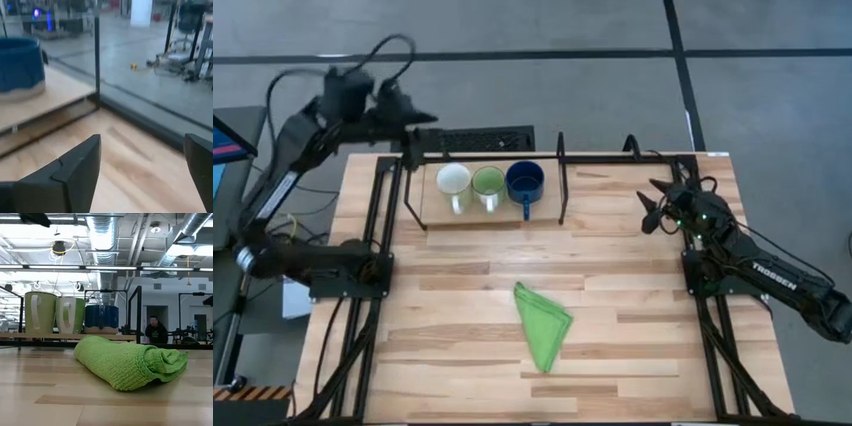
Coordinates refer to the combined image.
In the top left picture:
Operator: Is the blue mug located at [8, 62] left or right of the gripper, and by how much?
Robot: left: 0.188 m
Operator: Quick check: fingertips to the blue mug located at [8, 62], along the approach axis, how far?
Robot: 0.201 m
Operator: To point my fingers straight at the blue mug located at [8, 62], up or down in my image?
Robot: up
